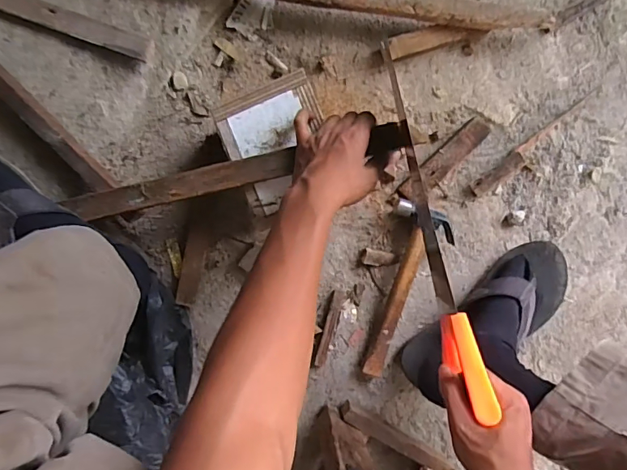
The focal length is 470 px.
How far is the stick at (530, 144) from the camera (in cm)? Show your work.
Edge pixels: (472, 195), (601, 86)
Real span across the line of sight ≈ 23.6 cm
Span in the image = √((601 − 472)² + (195 − 86)²) = 169 px
Depth = focal length × real span ÷ span in the image = 470 × 23.6 ÷ 169 = 65.6 cm
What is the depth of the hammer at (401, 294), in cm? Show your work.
Edge pixels: (404, 198), (366, 379)
Real span across the line of sight ≈ 25.6 cm
Span in the image = √((404 − 366)² + (379 − 198)²) = 185 px
Depth = focal length × real span ÷ span in the image = 470 × 25.6 ÷ 185 = 65.0 cm
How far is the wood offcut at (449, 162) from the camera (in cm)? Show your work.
Edge pixels: (404, 198), (485, 119)
Real span across the line of sight ≈ 15.7 cm
Span in the image = √((485 − 404)² + (198 − 119)²) = 113 px
Depth = focal length × real span ÷ span in the image = 470 × 15.7 ÷ 113 = 65.3 cm
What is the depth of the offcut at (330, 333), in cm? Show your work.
Edge pixels: (340, 289), (318, 368)
Real span across the line of sight ≈ 11.5 cm
Span in the image = √((340 − 318)² + (368 − 289)²) = 82 px
Depth = focal length × real span ÷ span in the image = 470 × 11.5 ÷ 82 = 65.9 cm
